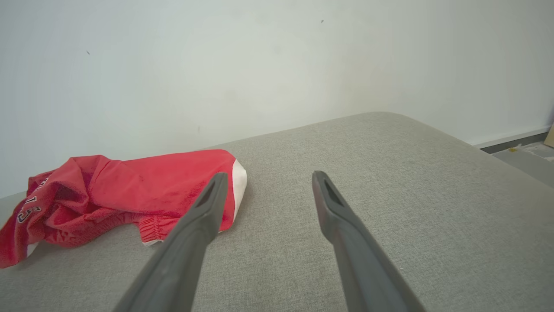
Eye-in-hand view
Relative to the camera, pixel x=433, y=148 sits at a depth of 12 inches.
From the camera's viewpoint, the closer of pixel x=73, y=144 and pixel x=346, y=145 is pixel x=346, y=145.
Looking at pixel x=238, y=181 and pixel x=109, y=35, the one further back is pixel x=109, y=35.
